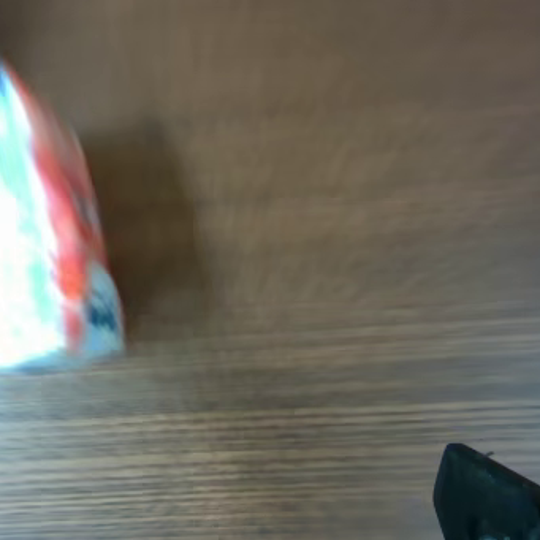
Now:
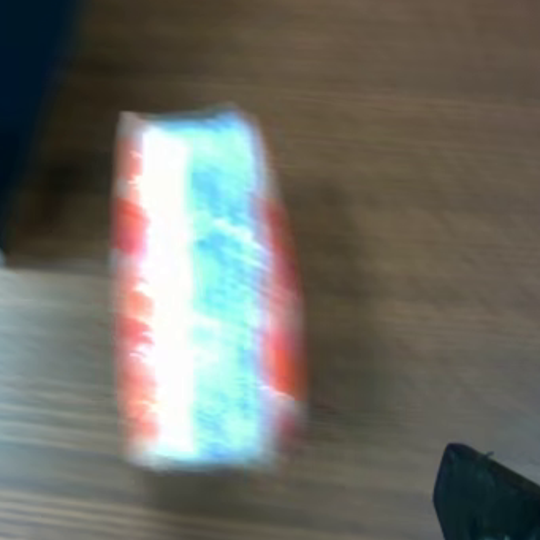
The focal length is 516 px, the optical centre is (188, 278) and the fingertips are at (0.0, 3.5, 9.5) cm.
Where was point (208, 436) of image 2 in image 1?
[14, 342]
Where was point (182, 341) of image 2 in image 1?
out of view
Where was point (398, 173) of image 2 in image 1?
[207, 99]
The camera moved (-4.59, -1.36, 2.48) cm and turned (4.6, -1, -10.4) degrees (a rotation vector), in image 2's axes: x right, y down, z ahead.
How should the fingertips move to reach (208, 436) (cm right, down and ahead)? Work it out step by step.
Same point in image 1: (14, 342)
Lens distortion: small
Corrected for the turn = (14, 342) rotated by (-4.6, 1, 10.4) degrees = (10, 352)
Parallax in x = 10 - 208 = -198 px
Pixels from centre = 10 - 188 = -178 px
Depth = (focal length × move right - pixels from centre × move ahead) / parallax = (516 × (-4.59) - (-178) × 2.48) / (-198) = (-2368.44 - (-441.44)) / (-198) = -1927 / (-198) = 9.7 cm
Right of the camera = (x - centre x) × depth / focal length = (208 - 188) × 9.7 / 516 = 0.4 cm
Down from the camera = (y - centre y) × depth / focal length = (436 - 278) × 9.7 / 516 = 3.0 cm
From the fingertips = (right, down, depth) - fingertips = (0.4, 3.0, 9.7) - (0.0, 3.5, 9.5) = (0.4, -0.5, 0.2) cm
Between the fingers? yes
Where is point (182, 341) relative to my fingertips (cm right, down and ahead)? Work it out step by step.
Same point in image 1: out of view, so can't triangulate
Depth ≈ 10.9 cm
Right of the camera = (x - centre x) × depth / focal length = (182 - 188) × 10.9 / 516 = -0.1 cm
Down from the camera = (y - centre y) × depth / focal length = (341 - 278) × 10.9 / 516 = 1.3 cm
From the fingertips = (right, down, depth) - fingertips = (-0.1, 1.3, 10.9) - (0.0, 3.5, 9.5) = (-0.1, -2.2, 1.4) cm
Between the fingers? no
